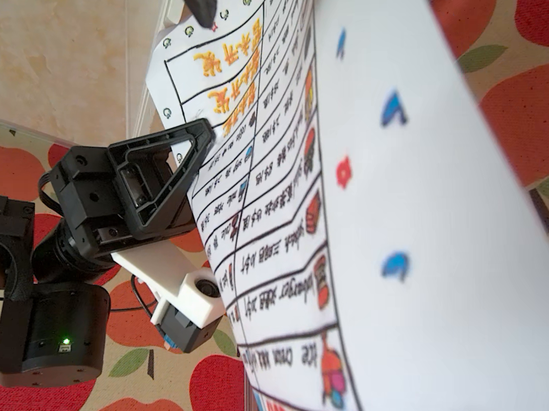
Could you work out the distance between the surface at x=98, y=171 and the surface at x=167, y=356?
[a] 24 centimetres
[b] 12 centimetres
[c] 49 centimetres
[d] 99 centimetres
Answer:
c
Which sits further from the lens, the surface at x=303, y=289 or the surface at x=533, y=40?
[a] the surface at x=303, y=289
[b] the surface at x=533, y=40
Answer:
b
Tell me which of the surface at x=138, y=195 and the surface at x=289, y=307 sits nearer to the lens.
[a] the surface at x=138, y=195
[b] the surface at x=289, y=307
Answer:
b
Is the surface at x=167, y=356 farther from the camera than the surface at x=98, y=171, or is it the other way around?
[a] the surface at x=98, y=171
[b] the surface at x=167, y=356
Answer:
b
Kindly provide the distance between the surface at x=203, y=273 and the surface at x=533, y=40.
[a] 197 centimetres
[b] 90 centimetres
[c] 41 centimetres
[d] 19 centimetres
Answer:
c
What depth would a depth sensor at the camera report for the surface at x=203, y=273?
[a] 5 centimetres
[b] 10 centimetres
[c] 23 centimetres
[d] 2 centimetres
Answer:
c
